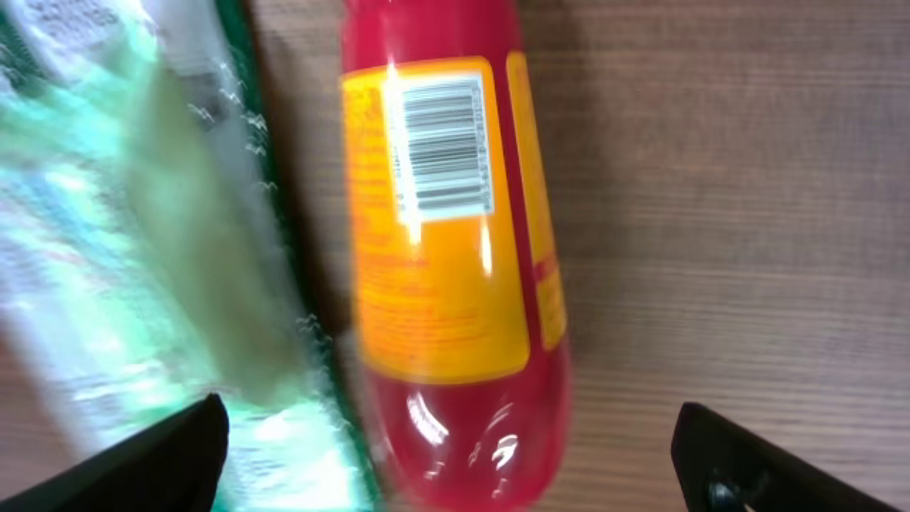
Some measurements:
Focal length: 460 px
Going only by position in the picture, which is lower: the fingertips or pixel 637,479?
pixel 637,479
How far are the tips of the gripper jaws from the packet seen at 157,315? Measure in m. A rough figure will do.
roughly 0.09 m
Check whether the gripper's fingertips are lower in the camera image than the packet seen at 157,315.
yes
